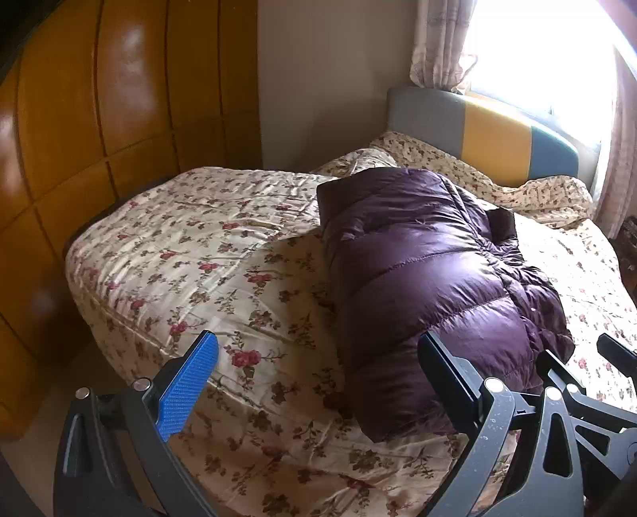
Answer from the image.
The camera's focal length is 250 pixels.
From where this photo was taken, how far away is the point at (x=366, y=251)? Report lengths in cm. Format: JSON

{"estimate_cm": 21.6}

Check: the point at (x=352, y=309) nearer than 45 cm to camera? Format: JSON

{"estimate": true}

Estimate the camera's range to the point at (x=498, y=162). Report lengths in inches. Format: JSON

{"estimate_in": 32.9}

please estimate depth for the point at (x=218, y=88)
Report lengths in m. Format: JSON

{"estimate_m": 1.048}

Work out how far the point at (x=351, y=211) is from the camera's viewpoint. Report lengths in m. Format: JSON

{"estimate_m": 0.276}

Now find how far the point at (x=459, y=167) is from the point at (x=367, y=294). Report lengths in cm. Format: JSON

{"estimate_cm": 102.7}

